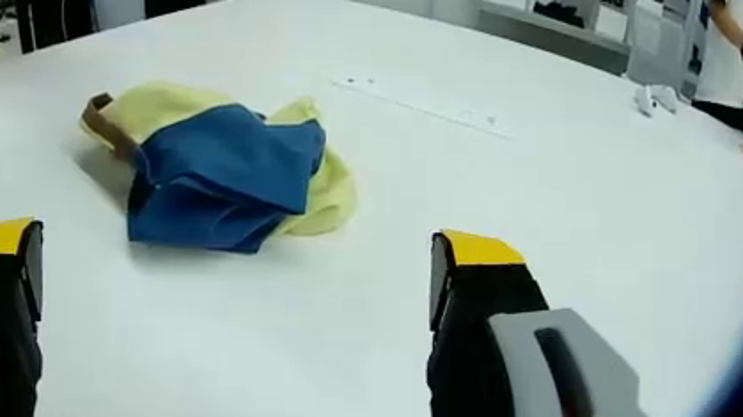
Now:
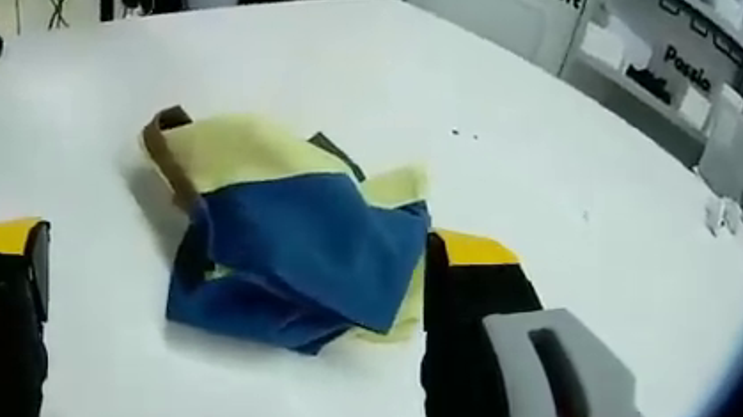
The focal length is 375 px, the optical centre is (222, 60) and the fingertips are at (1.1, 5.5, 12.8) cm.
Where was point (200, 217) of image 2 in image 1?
[139, 161]
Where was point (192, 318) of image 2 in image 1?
[147, 232]
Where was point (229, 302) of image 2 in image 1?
[172, 208]
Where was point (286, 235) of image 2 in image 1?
[204, 149]
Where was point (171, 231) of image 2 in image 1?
[122, 190]
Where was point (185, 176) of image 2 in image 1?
[123, 134]
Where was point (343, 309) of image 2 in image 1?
[262, 195]
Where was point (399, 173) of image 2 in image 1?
[291, 106]
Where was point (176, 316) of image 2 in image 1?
[136, 238]
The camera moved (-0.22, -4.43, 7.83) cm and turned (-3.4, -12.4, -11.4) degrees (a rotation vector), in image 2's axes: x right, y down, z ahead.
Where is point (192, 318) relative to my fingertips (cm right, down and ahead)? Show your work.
Match in image 1: (147, 232)
Lens distortion: too large to triangulate
Depth ≈ 17.0 cm
Right of the camera ≈ -1.7 cm
Down from the camera ≈ 14.2 cm
From the fingertips = (right, down, depth) − fingertips = (-1.7, 14.2, 17.0) − (1.1, 5.5, 12.8) = (-2.8, 8.7, 4.2) cm
Between the fingers? no
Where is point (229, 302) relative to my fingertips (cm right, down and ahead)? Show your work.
Match in image 1: (172, 208)
Lens distortion: too large to triangulate
Depth ≈ 16.8 cm
Right of the camera ≈ 0.4 cm
Down from the camera ≈ 12.8 cm
From the fingertips = (right, down, depth) − fingertips = (0.4, 12.8, 16.8) − (1.1, 5.5, 12.8) = (-0.7, 7.3, 4.0) cm
Between the fingers? no
